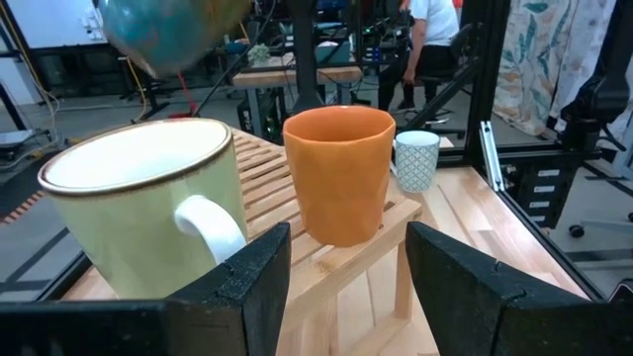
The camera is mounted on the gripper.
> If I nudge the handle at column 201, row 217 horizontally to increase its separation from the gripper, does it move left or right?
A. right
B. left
B.
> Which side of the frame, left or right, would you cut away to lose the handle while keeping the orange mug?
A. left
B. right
A.
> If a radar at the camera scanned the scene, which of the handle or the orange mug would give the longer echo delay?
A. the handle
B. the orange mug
B.
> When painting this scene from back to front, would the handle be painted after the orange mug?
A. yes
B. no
A.
